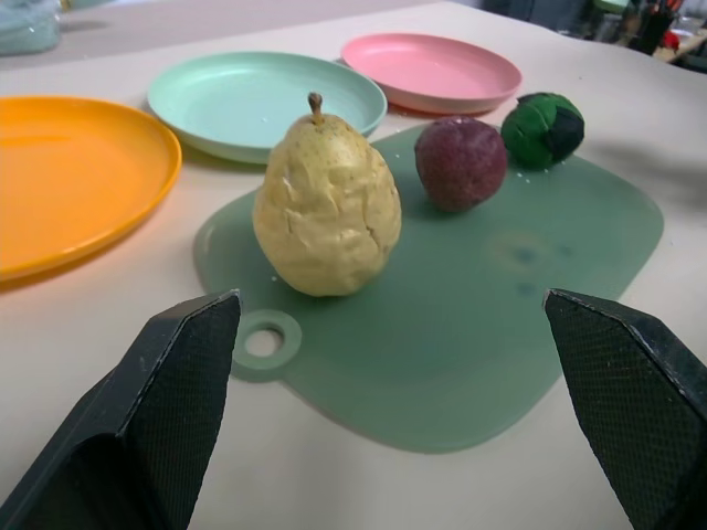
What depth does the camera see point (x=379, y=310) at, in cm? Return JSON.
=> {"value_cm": 22.1}
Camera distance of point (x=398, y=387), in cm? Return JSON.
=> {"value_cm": 19.0}
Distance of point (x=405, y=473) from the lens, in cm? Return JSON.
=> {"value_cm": 16.3}
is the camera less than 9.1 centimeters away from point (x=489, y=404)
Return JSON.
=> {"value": false}
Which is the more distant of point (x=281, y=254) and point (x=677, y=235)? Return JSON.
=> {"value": "point (x=677, y=235)"}
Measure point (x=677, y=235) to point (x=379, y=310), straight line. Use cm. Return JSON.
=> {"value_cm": 22.9}
